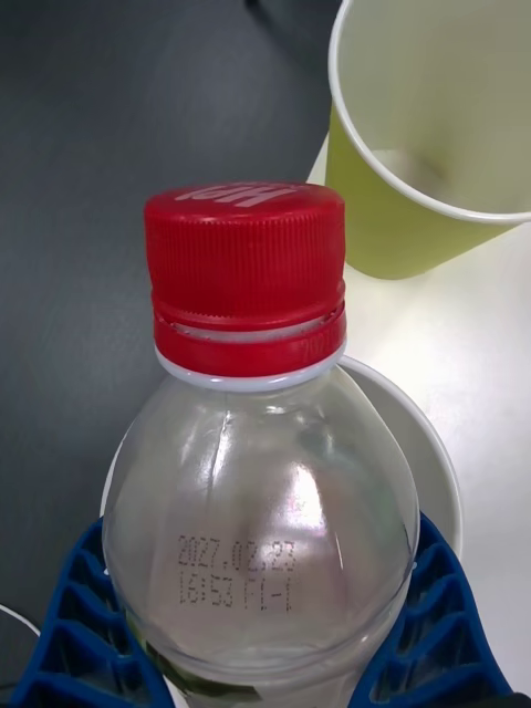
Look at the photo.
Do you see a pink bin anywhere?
No
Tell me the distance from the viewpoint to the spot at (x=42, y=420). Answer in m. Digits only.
0.495
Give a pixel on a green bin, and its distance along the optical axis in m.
(x=387, y=222), 0.327 m
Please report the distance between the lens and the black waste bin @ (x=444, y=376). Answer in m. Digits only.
Not visible
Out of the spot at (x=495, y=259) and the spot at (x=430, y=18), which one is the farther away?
spot at (x=495, y=259)
